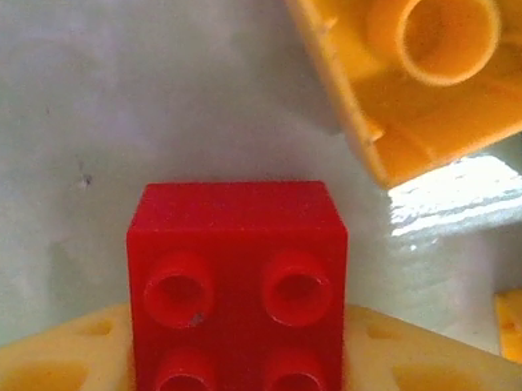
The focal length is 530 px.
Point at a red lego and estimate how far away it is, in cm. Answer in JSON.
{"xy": [237, 263], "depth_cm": 7.3}
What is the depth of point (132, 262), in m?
0.073
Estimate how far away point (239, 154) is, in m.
0.093
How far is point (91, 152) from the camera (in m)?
0.093
